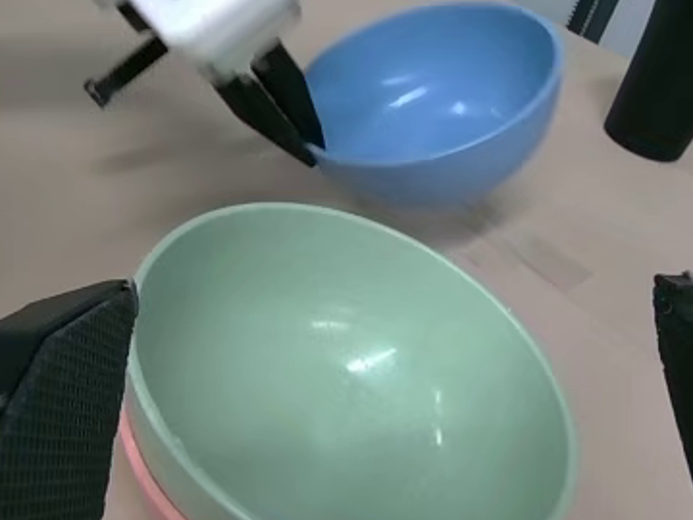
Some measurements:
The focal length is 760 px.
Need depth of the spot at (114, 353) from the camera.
3.7 inches

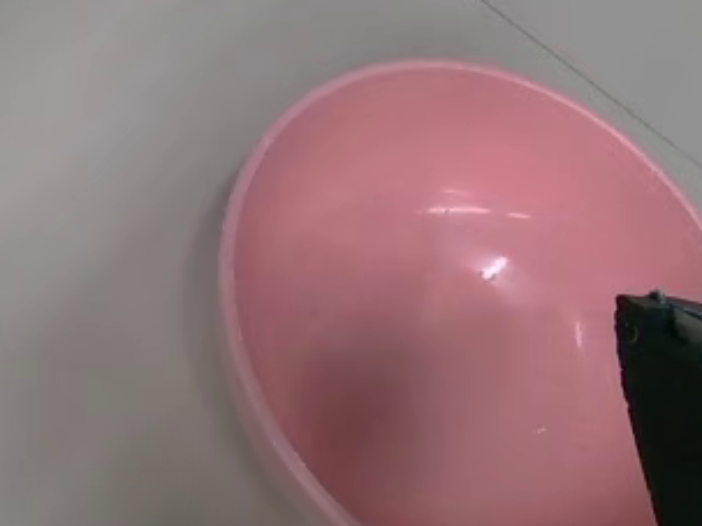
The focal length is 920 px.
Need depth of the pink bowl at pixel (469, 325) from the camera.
10.5 inches

